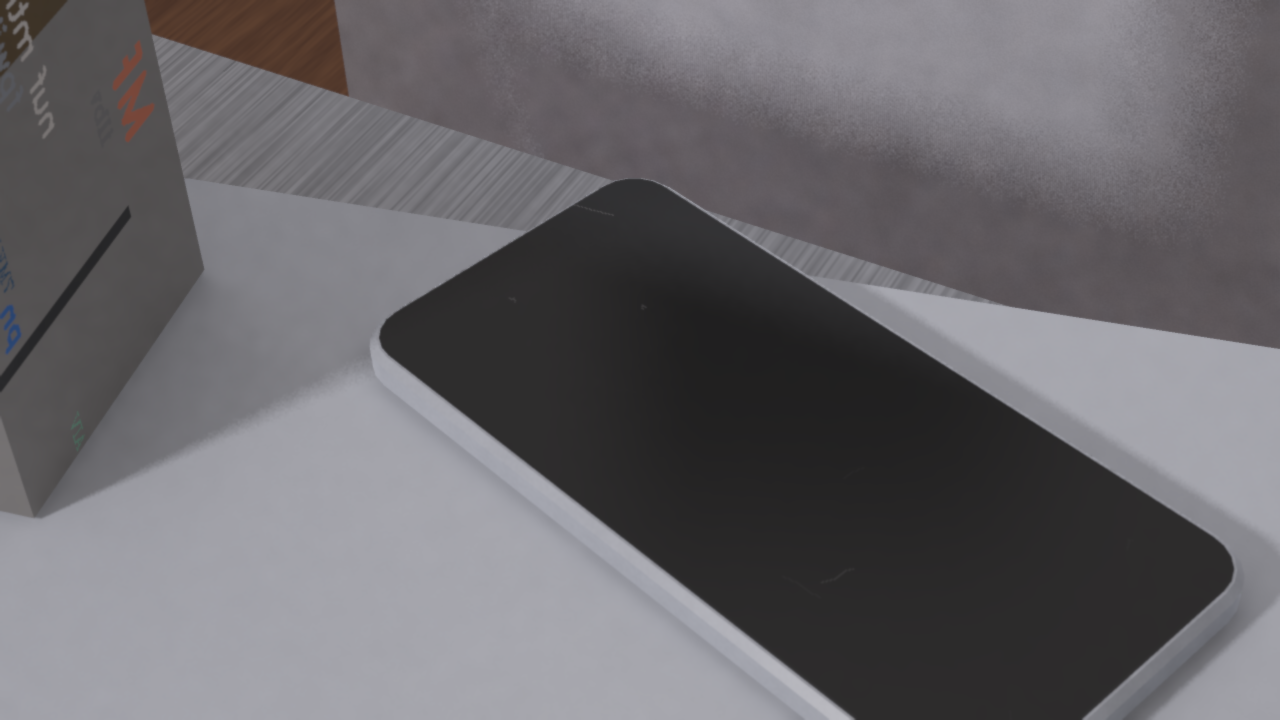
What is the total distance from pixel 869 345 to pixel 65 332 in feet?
0.489

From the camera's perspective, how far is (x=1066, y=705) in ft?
1.118

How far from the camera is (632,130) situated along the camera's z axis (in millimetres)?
900

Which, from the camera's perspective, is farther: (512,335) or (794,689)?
(512,335)

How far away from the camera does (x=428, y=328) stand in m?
0.411

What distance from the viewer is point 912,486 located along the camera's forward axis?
1.236ft

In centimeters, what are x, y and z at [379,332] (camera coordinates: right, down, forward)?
(-5.0, -0.5, 41.1)

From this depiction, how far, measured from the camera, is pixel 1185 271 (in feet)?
2.636

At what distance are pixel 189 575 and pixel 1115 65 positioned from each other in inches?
18.90

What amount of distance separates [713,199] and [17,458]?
0.550 m

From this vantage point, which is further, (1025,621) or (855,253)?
(855,253)

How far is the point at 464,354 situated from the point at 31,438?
8.1cm

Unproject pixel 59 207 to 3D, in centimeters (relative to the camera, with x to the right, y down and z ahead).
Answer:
(-10.3, -2.7, 37.6)

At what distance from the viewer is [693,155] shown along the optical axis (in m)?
0.892

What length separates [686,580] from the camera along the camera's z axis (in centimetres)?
36.2

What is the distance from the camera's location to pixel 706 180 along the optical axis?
0.897 m

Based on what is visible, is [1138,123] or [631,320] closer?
[631,320]
